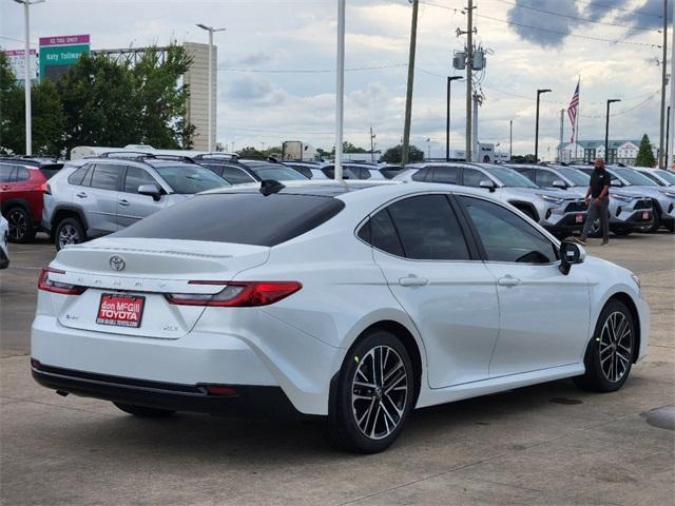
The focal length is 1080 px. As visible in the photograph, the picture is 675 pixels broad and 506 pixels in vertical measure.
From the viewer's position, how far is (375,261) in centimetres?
605

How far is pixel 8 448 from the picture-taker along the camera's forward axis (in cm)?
602

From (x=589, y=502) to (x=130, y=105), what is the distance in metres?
58.1

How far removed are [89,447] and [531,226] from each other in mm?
3362

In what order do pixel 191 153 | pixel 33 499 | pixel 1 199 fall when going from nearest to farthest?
pixel 33 499 < pixel 1 199 < pixel 191 153

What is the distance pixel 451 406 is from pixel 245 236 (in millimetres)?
2210

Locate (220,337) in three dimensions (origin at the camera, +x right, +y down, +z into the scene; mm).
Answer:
(-574, 418, 5301)

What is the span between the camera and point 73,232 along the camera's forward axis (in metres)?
19.4

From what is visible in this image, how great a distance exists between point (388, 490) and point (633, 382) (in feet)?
11.9

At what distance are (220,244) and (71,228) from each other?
14222mm

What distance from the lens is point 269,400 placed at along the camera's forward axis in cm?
540

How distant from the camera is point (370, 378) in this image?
5859 mm

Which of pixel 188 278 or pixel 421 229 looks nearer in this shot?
pixel 188 278

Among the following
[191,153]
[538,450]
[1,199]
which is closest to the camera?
[538,450]

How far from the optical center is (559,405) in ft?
24.1

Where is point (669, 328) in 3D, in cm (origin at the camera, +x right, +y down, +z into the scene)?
(343, 78, 1113)

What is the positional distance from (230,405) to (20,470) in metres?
1.19

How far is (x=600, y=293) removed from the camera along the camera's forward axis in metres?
7.66

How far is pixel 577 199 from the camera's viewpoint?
24391 mm

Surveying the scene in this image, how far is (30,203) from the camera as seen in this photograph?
22469 mm

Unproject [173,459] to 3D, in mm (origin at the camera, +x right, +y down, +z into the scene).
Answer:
(-888, 1116, 5820)

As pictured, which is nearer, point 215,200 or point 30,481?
point 30,481

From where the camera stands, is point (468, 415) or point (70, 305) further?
point (468, 415)
